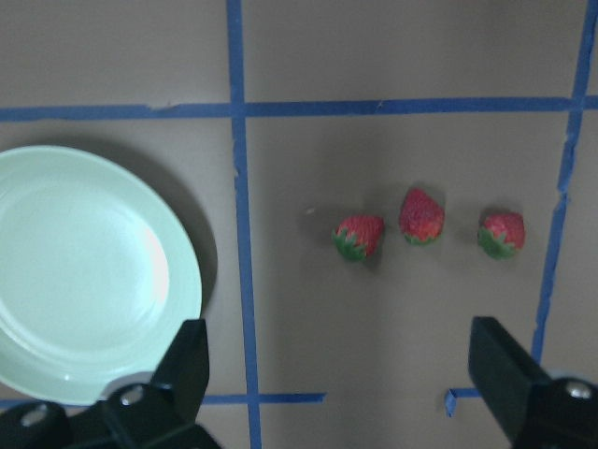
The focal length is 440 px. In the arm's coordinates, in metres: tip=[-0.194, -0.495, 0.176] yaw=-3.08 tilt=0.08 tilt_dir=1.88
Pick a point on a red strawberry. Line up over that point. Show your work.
Red strawberry: at (356, 238)
Going straight down, the gripper lands at: (321, 209)
Error right in the image: about 0.022 m
Error up in the image: about -0.014 m
Image right, in the arm's axes = (cos(yaw), sin(yaw)) = (cos(-3.08), sin(-3.08)) = (-0.998, -0.062)
Image up, in the arm's axes = (-sin(yaw), cos(yaw)) = (0.062, -0.998)
Move = error right * image right + error up * image up = 0.022 * (-0.998, -0.062) + (-0.014) * (0.062, -0.998) = (-0.023, 0.013) m
Goal = tip + move = (-0.194, -0.495) + (-0.023, 0.013) = (-0.217, -0.482) m
Length of the move = sqrt((-0.023)^2 + 0.013^2) = 0.026 m
Lined up before the move (within 0.02 m)? 0.026 >= 0.02, so no
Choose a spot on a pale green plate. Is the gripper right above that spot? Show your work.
Pale green plate: at (100, 282)
Going straight down, the gripper lands at: (321, 209)
Error right in the image: about -0.171 m
Error up in the image: about -0.053 m
Image right, in the arm's axes = (cos(yaw), sin(yaw)) = (cos(-3.08), sin(-3.08)) = (-0.998, -0.062)
Image up, in the arm's axes = (-sin(yaw), cos(yaw)) = (0.062, -0.998)
Move = error right * image right + error up * image up = -0.171 * (-0.998, -0.062) + (-0.053) * (0.062, -0.998) = (0.167, 0.063) m
Goal = tip + move = (-0.194, -0.495) + (0.167, 0.063) = (-0.027, -0.432) m
Length of the move = sqrt(0.167^2 + 0.063^2) = 0.178 m
Lined up (within 0.02 m)? 0.178 >= 0.02, so no
